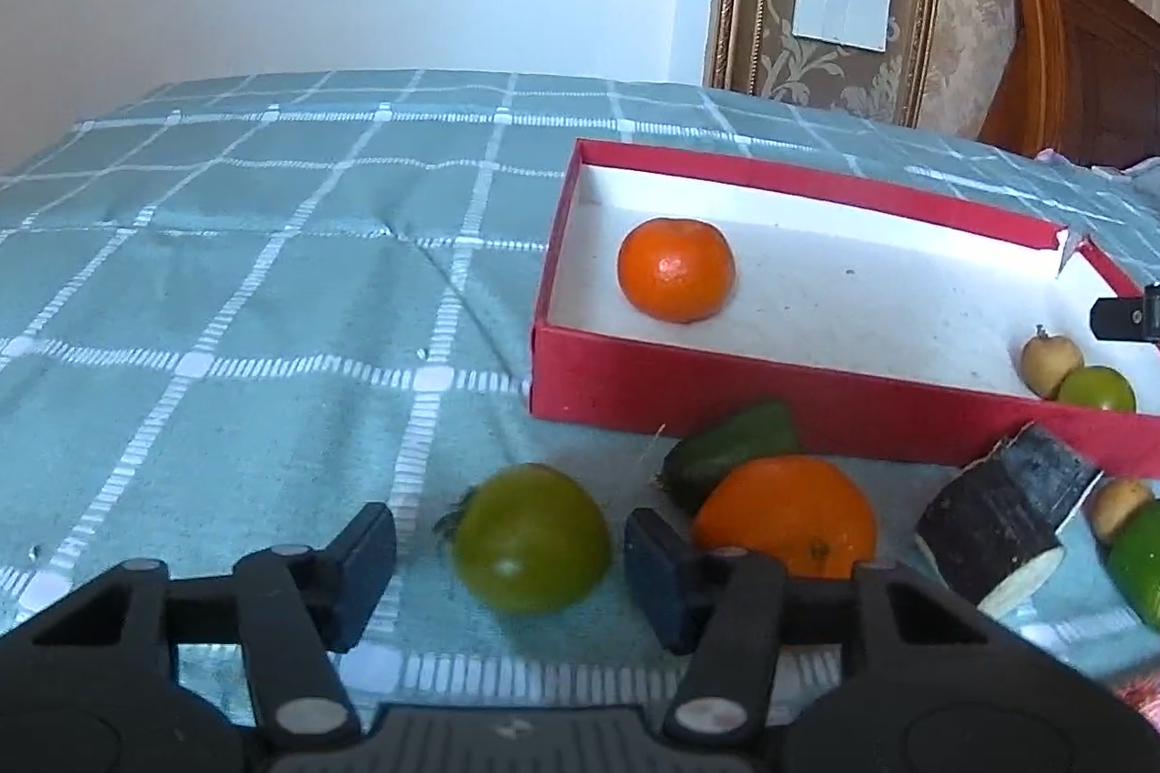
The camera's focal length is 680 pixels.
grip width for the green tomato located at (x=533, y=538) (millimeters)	33
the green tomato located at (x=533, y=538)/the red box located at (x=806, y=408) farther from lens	red box
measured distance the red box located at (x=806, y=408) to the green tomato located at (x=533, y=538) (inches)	3.9
